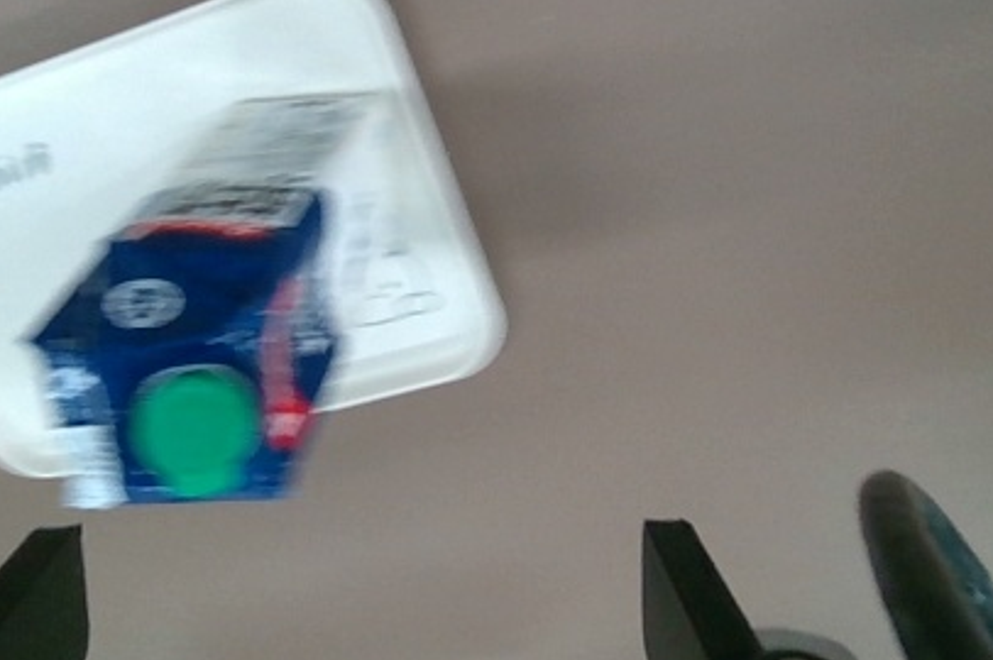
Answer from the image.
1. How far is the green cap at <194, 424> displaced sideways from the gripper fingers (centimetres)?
4.9 left
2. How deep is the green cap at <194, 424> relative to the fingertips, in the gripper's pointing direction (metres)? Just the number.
0.081
